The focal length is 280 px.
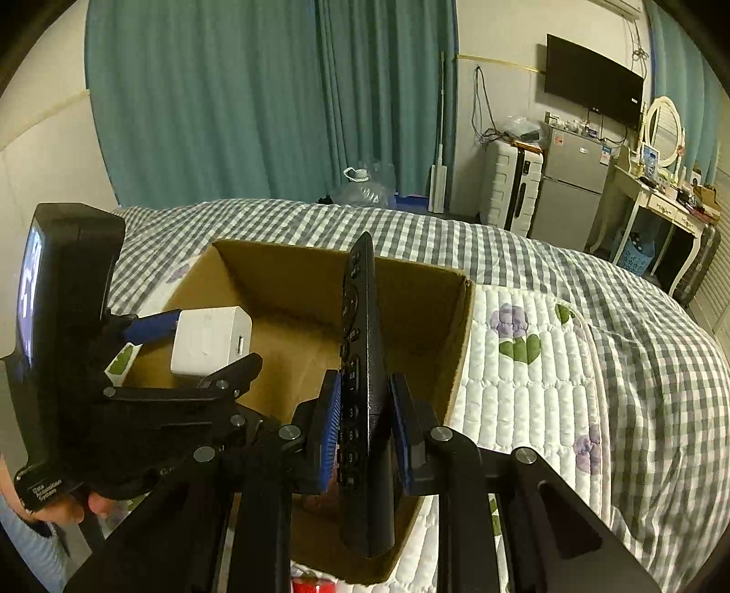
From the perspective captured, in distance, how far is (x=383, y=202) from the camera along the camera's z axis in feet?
4.632

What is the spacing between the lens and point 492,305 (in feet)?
0.935

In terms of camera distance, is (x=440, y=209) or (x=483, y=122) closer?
(x=483, y=122)

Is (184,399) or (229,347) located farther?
(229,347)

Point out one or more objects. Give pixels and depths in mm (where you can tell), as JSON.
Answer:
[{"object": "black remote control", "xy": [363, 346], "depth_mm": 117}, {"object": "white flowered quilt", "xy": [525, 356], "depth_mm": 238}, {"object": "box", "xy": [419, 292], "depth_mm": 195}, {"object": "grey checked cover", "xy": [638, 346]}]

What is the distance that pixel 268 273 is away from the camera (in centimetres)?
23.9

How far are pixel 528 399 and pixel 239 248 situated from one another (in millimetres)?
286

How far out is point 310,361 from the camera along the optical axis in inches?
10.60

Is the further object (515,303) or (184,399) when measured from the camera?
(515,303)

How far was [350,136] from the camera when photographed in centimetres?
180.0

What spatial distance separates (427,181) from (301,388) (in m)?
1.982

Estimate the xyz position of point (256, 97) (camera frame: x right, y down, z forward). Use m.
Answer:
(-0.541, -1.043, 1.043)

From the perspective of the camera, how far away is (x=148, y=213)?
1.885 ft

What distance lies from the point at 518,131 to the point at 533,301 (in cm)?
139.9

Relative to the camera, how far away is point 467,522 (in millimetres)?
44

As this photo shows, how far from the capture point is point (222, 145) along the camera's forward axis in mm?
989

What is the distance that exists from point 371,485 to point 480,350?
208 millimetres

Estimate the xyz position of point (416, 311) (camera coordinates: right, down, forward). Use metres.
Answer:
(0.040, 0.004, 0.215)
